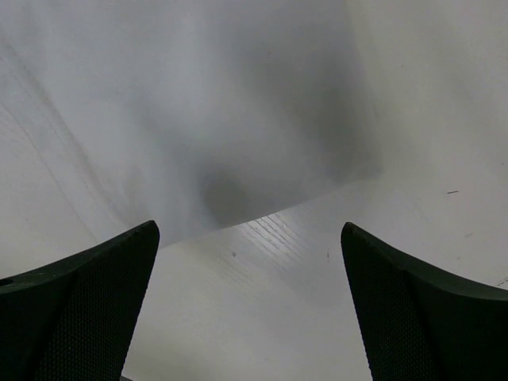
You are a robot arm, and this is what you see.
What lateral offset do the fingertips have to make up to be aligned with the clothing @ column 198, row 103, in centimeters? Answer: 2.9 cm to the left
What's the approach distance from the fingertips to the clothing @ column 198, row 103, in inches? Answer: 2.6 in
